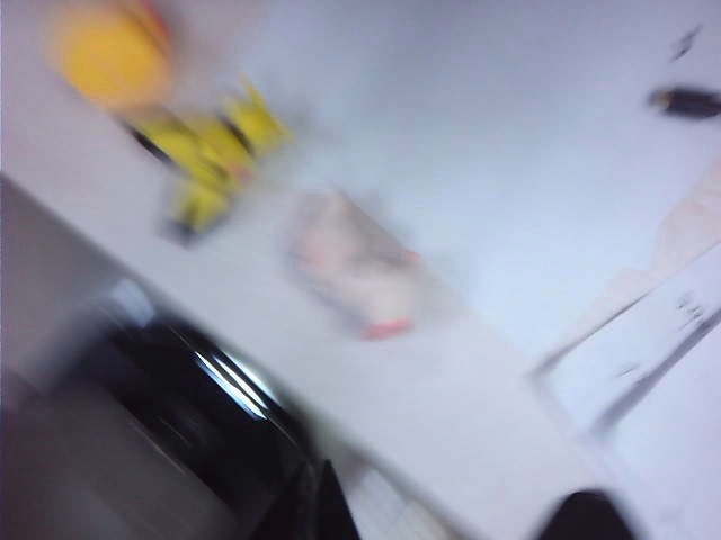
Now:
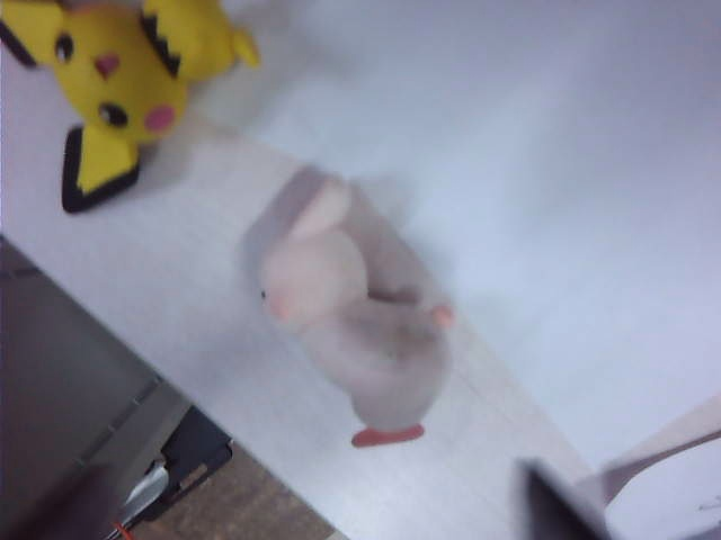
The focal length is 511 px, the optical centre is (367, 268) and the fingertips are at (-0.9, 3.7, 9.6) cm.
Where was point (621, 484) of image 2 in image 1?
[556, 363]
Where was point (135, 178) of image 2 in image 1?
[228, 217]
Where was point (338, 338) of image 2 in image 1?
[351, 271]
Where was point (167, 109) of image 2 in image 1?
[249, 171]
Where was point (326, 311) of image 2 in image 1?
[344, 258]
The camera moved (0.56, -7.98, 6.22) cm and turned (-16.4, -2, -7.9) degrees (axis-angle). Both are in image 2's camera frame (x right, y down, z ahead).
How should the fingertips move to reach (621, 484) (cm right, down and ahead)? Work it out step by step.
Match in image 1: (556, 363)
Lens distortion: small
Corrected for the turn = (556, 363) rotated by (16.4, 2, 7.9) degrees = (568, 242)
Parallax in y = 242 - 484 = -242 px
Pixels from centre = 242 - 268 = -26 px
Depth = (focal length × move down - pixels from centre × move ahead) / parallax = (511 × (-7.98) - (-26) × 6.22) / (-242) = (-4077.78 - (-161.72)) / (-242) = -3916.06 / (-242) = 16.2 cm
Right of the camera = (x - centre x) × depth / focal length = (621 - 367) × 16.2 / 511 = 8.1 cm
Down from the camera = (y - centre y) × depth / focal length = (484 - 268) × 16.2 / 511 = 6.8 cm
Offset = (right, down, depth) - fingertips = (8.1, 6.8, 16.2) - (-0.9, 3.7, 9.6) = (9.0, 3.1, 6.6) cm
Between the fingers? no
